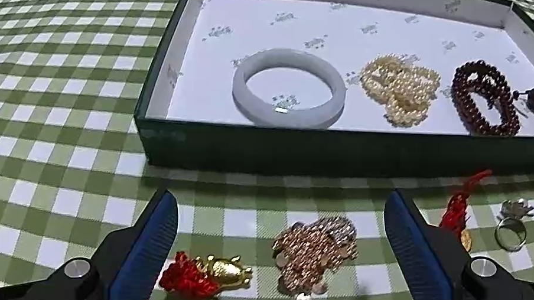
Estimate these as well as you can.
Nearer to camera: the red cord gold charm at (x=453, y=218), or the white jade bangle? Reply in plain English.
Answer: In the depth comparison of the red cord gold charm at (x=453, y=218) and the white jade bangle, the closer one is the red cord gold charm.
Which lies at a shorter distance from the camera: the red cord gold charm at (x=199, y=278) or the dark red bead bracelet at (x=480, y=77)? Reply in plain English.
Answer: In the depth comparison of the red cord gold charm at (x=199, y=278) and the dark red bead bracelet at (x=480, y=77), the closer one is the red cord gold charm.
